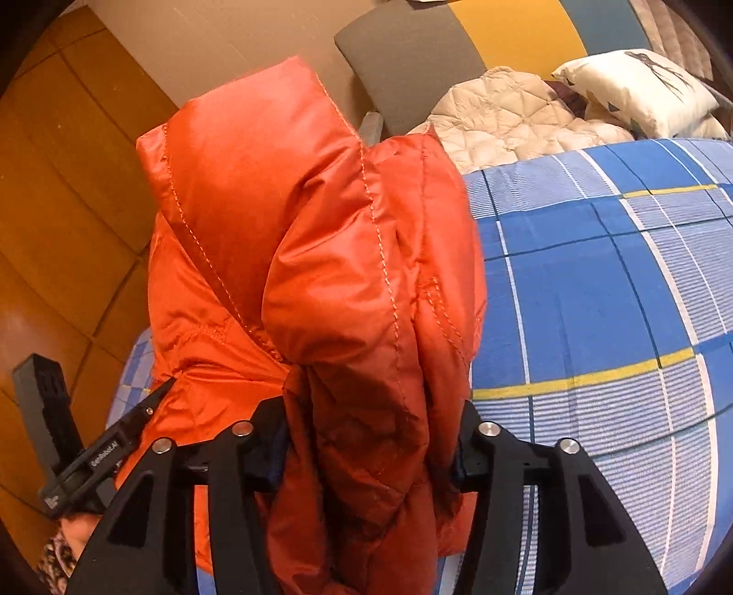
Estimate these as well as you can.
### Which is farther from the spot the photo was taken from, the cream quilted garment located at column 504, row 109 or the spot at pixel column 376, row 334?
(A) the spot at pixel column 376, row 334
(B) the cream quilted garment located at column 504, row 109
B

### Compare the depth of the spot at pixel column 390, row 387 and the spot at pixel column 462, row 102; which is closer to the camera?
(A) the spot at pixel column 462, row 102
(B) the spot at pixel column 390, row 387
B

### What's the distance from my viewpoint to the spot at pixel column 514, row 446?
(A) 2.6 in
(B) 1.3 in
A

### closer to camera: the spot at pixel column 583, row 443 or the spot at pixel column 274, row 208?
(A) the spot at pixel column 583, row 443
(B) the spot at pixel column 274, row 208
B

